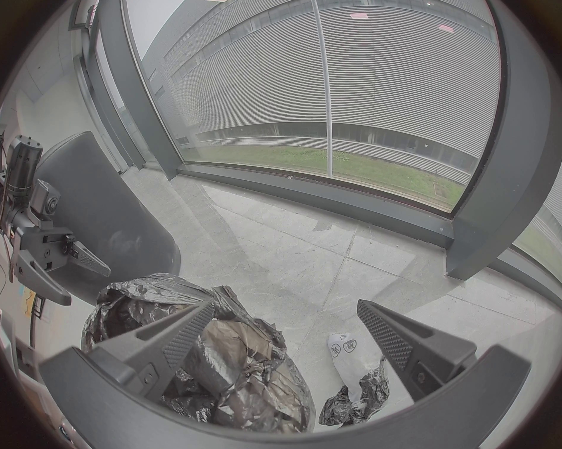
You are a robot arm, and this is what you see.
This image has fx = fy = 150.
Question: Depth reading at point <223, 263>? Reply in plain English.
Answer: From the viewpoint of this photo, point <223, 263> is 40.3 cm away.

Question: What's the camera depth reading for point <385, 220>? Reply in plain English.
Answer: Relative to the camera, point <385, 220> sits at a depth of 35.5 cm.

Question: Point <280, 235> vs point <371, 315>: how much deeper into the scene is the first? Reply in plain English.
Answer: The additional distance from the camera to point <280, 235>, beyond point <371, 315>, is 35.8 cm.

